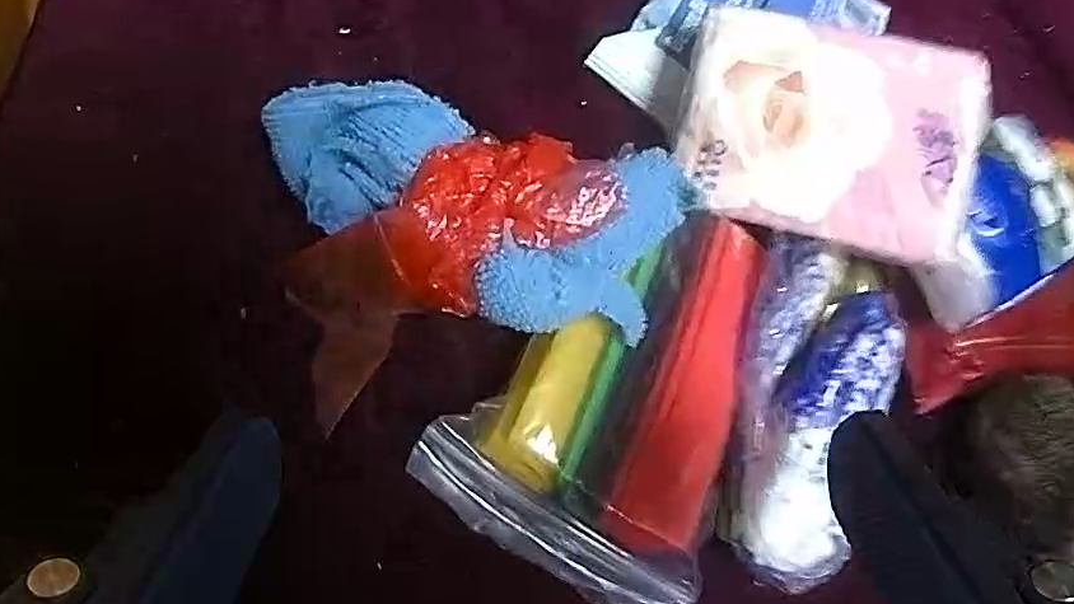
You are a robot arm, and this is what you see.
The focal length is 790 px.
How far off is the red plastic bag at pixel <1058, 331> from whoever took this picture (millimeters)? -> about 221 mm
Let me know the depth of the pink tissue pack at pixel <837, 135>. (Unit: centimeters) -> about 18.4 cm
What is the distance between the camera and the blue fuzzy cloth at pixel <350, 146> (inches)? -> about 5.8 in
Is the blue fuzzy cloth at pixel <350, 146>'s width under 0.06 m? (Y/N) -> Y
